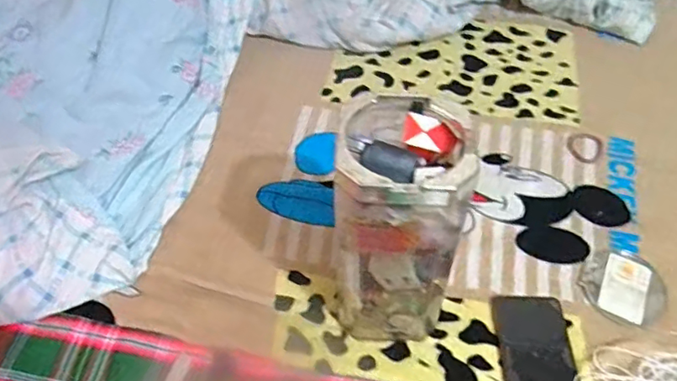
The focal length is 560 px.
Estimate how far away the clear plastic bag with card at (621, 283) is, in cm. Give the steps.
Endpoints: (578, 285), (665, 285)
True size ≈ 10.2 cm
Size in pixels = 665 - 578 = 87 px
Distance = focal length · true size / size in pixels = 560 · 10.2 / 87 = 65.7 cm
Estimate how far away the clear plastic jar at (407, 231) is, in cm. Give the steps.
Endpoints: (406, 94), (406, 340)
True size ≈ 23.8 cm
Size in pixels = 340 - 94 = 246 px
Distance = focal length · true size / size in pixels = 560 · 23.8 / 246 = 54.2 cm
